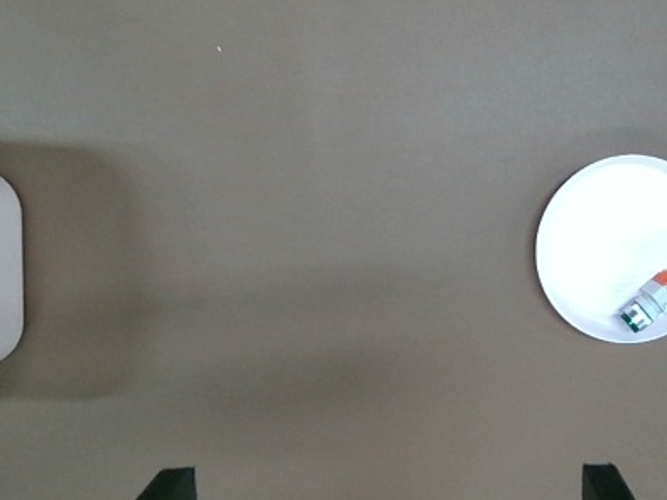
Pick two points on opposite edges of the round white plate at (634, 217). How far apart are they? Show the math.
Physical size: about 18.3 cm
Opposite edges: (629, 156), (629, 342)
Apparent size = 342 - 156 = 186 px
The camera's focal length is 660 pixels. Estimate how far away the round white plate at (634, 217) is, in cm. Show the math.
Depth = focal length * physical size / apparent size = 660 * 18.3 / 186 = 64.9 cm
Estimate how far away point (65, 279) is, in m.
0.655
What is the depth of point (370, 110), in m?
0.640
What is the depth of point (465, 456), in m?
0.674
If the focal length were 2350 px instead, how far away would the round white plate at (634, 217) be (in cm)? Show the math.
Depth = focal length * physical size / apparent size = 2350 * 18.3 / 186 = 231.2 cm
